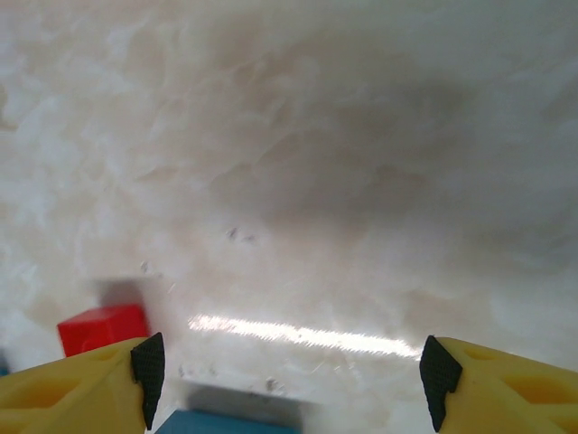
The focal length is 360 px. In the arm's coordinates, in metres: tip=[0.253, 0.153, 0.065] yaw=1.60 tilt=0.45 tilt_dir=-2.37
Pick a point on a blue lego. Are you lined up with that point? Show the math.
Blue lego: pixel (190, 420)
Spot straight below the gripper: (333, 289)
Gap right in the picture ≈ -0.066 m
Gap up in the picture ≈ -0.067 m
Picture right, in the arm's axes = (cos(yaw), sin(yaw)) = (cos(1.60), sin(1.60)) = (-0.029, 1.000)
Picture up, in the arm's axes = (-sin(yaw), cos(yaw)) = (-1.000, -0.029)
Move = gap right × picture right + gap up × picture up = -0.066 × (-0.029, 1.000) + (-0.067) × (-1.000, -0.029) = (0.069, -0.064) m
Goal = tip + move = (0.253, 0.153) + (0.069, -0.064) = (0.322, 0.089) m
Distance to move = √(0.069² + (-0.064)²) = 0.094 m
Lined up (within 0.02 m)? 0.094 ≥ 0.02, so no
